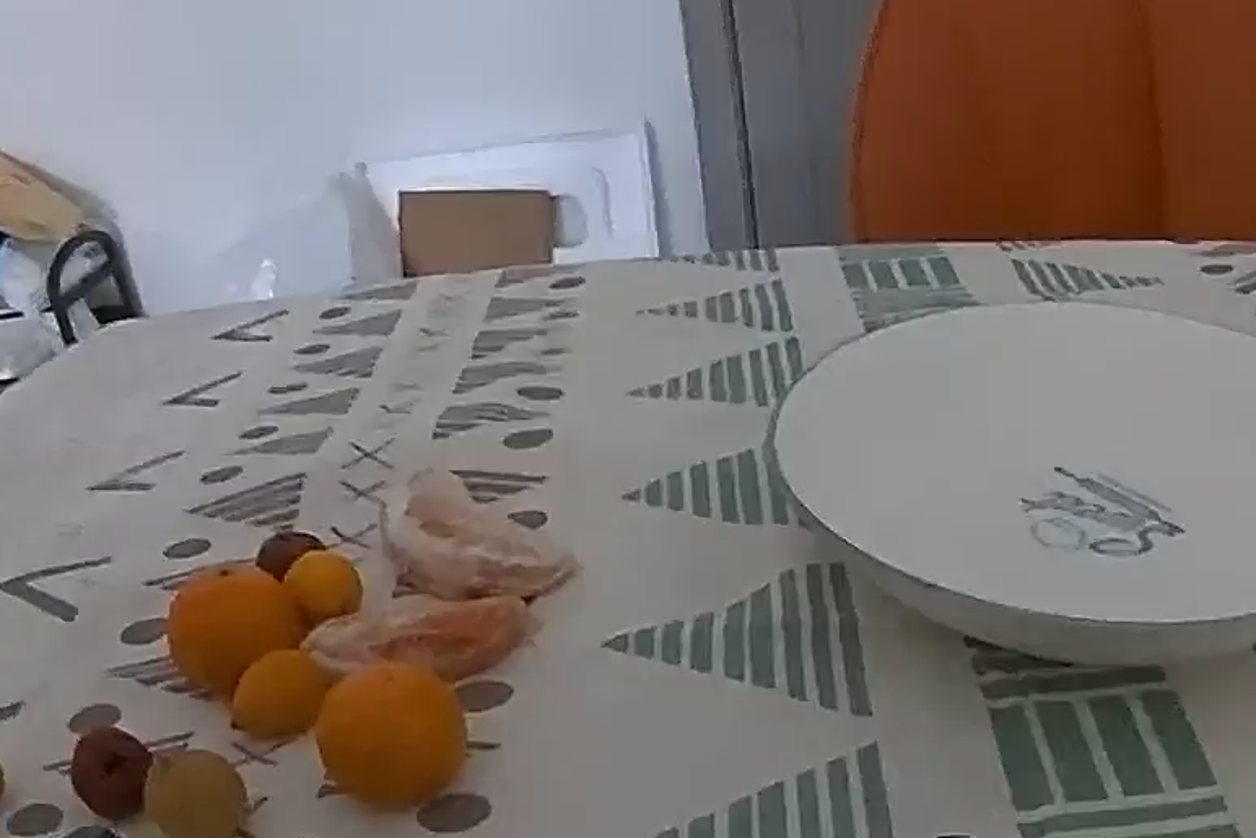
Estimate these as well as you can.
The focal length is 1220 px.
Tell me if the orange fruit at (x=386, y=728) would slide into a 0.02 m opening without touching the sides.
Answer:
no
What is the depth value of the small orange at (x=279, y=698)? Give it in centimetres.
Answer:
34.2 cm
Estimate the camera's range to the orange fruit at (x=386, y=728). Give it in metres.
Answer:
0.302 m
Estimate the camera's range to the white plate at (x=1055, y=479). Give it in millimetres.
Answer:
383 mm
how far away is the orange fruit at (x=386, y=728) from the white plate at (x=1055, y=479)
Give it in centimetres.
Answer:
24.0 cm
